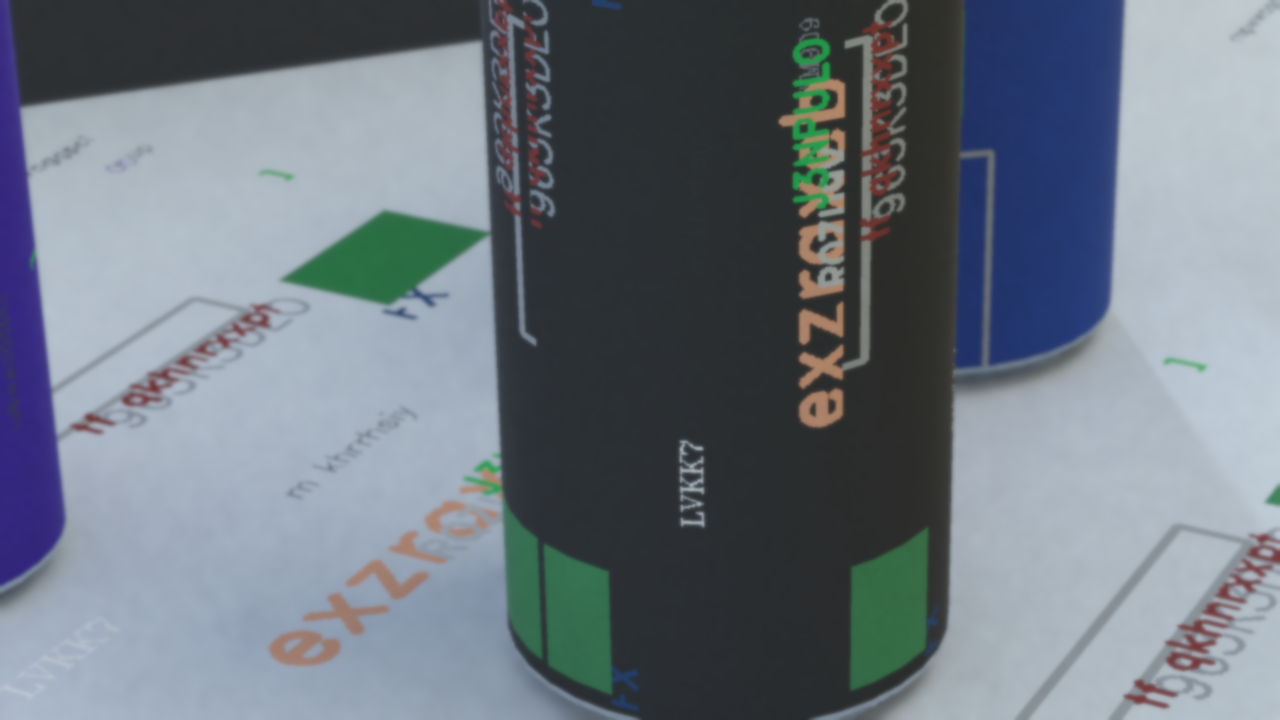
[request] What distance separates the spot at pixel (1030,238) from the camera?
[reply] Looks like 559 millimeters.
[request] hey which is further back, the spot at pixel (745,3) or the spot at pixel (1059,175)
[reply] the spot at pixel (1059,175)
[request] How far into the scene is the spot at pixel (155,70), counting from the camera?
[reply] Somewhere near 704 millimeters.
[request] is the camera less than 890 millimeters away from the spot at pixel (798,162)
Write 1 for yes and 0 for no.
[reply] 1
